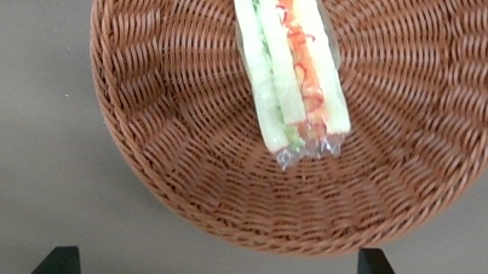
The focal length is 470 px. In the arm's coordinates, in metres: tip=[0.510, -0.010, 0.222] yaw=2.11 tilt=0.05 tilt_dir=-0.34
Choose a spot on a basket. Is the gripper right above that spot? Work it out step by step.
Basket: pixel (400, 38)
Spot straight below the gripper: (250, 120)
Error right in the picture: about 0.110 m
Error up in the picture: about 0.063 m
Picture right, in the arm's axes = (cos(yaw), sin(yaw)) = (cos(2.11), sin(2.11)) = (-0.513, 0.858)
Picture up, in the arm's axes = (-sin(yaw), cos(yaw)) = (-0.858, -0.513)
Move = error right * picture right + error up * picture up = 0.110 * (-0.513, 0.858) + 0.063 * (-0.858, -0.513) = (-0.110, 0.062) m
New position = tip + move = (0.510, -0.010) + (-0.110, 0.062) = (0.400, 0.052) m
Distance to move = sqrt((-0.110)^2 + 0.062^2) = 0.126 m
Lined up (within 0.02 m)? 0.126 >= 0.02, so no
